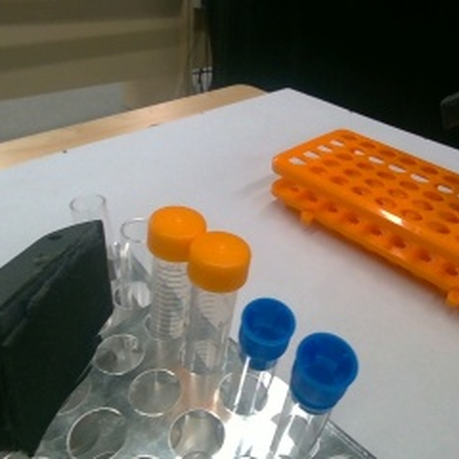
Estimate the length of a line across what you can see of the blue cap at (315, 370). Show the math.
True span ~ 1.6 cm
Edges: (293, 365), (351, 380)
Apparent span = sqrt((351 - 293)**2 + (380 - 365)**2) = 60 px
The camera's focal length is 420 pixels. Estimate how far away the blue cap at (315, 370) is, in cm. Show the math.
Depth = focal length * true span / apparent span = 420 * 1.6 / 60 = 11.2 cm
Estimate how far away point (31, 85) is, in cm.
146.3
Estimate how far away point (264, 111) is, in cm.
60.0
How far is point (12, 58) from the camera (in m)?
1.381
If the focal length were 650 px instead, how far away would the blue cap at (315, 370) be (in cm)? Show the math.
Depth = focal length * true span / apparent span = 650 * 1.6 / 60 = 17.3 cm
